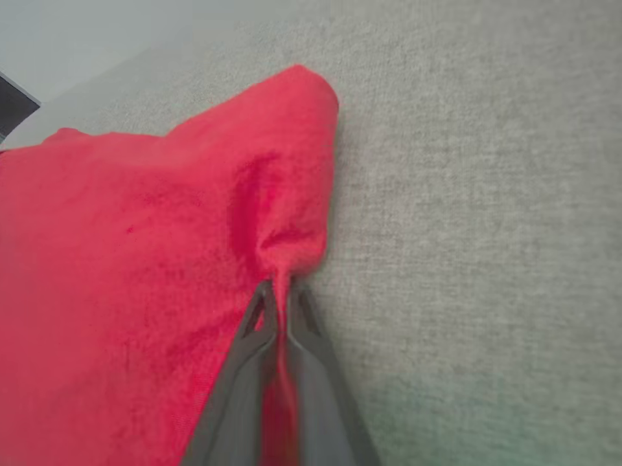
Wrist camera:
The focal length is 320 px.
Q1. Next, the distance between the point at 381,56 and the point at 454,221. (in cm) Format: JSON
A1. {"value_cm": 9.5}

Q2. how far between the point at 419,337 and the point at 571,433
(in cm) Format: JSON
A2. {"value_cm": 3.6}

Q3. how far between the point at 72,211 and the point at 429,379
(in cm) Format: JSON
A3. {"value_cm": 14.3}

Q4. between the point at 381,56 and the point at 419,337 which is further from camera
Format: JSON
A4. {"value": "point at 381,56"}

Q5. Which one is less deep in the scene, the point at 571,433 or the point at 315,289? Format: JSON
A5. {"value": "point at 571,433"}

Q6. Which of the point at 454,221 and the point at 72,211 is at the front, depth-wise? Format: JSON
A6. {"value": "point at 454,221"}

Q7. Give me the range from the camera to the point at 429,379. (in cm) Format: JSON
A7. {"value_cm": 8.4}

